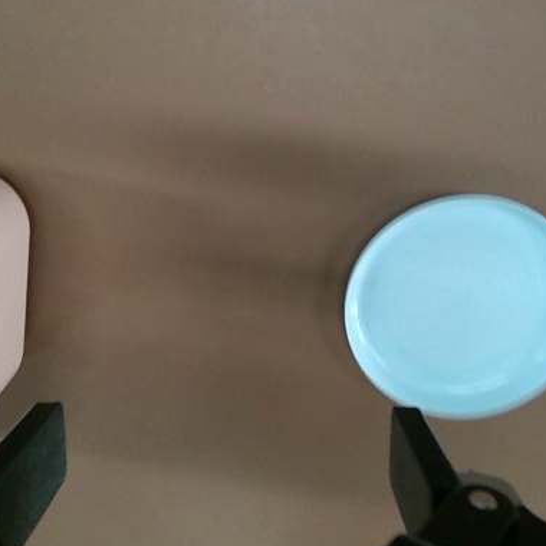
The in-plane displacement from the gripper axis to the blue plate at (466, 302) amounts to 17.0 cm right and 4.1 cm down.
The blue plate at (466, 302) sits 44.5 cm from the camera.
